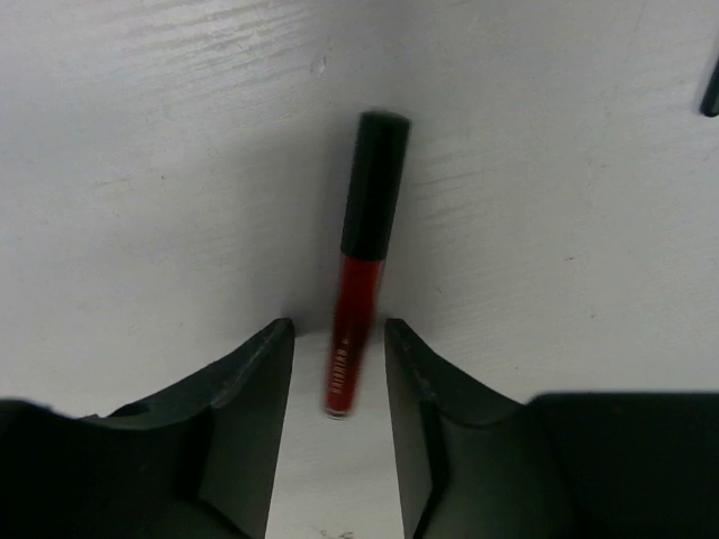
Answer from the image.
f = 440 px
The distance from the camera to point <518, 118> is 11.6 cm.
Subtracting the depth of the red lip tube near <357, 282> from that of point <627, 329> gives 2.7 cm.
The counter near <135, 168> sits 12.1 cm from the camera.
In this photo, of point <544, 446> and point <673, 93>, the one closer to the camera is point <544, 446>.
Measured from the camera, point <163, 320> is 14.7 cm away.
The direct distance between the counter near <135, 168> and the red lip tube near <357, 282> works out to 6.9 cm.
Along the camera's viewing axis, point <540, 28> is 10.6 cm out.
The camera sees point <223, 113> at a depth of 11.4 cm.
